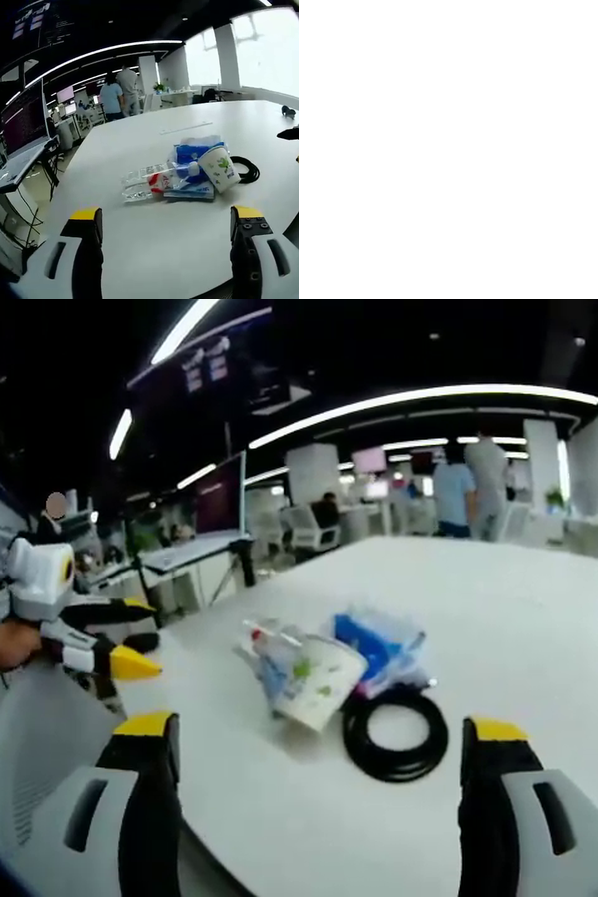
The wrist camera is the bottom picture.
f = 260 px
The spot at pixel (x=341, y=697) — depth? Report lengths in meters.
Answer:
0.233 m.
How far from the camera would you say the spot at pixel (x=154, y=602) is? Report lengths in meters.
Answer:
1.617 m.
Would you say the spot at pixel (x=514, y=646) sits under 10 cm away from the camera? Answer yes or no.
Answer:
No.
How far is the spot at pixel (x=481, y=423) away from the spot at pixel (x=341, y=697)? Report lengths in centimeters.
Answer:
597.3 cm.
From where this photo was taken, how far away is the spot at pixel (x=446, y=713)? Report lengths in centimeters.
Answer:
22.5 cm.
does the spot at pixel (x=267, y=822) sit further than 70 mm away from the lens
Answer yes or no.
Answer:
Yes.
